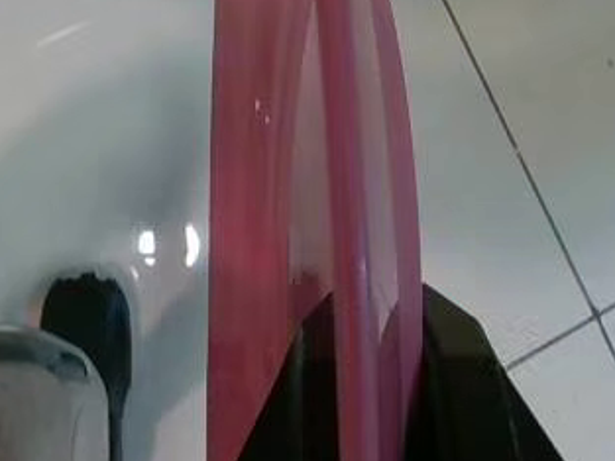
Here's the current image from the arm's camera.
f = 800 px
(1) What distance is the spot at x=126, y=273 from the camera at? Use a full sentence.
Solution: The photo places the spot at x=126, y=273 at a depth of 65.7 centimeters.
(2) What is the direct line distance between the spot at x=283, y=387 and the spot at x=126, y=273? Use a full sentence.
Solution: The distance of the spot at x=283, y=387 from the spot at x=126, y=273 is about 59.7 centimeters.
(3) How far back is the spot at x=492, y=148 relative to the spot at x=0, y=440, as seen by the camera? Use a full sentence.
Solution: Relative to the camera, the spot at x=492, y=148 is deeper than the spot at x=0, y=440 by 50.6 centimeters.
